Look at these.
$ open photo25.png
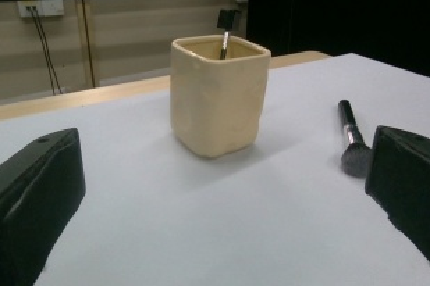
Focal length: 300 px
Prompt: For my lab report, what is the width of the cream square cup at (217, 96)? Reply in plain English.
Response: About 3.8 inches, judging by the image.

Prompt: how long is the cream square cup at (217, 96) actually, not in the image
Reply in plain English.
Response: Probably 5.3 inches.

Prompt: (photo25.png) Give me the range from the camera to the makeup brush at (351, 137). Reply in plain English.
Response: Close to 13.2 inches.

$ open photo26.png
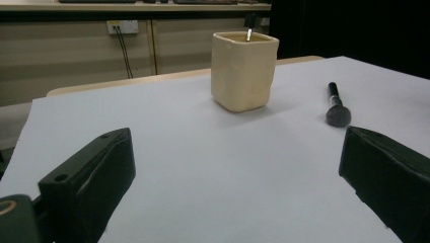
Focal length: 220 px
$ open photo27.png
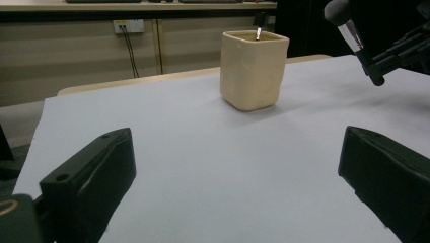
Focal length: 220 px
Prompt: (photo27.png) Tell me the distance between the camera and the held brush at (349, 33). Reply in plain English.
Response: About 13.5 inches.

